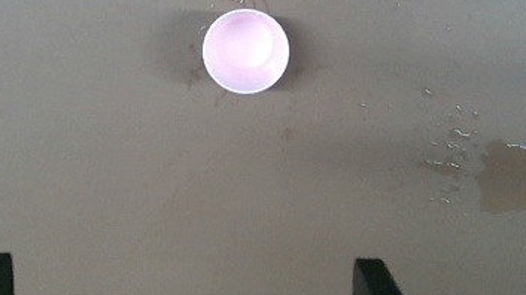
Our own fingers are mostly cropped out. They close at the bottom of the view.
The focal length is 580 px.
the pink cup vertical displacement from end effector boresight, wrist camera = up 5 centimeters
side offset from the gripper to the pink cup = right 3 centimeters
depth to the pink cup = 59 centimeters
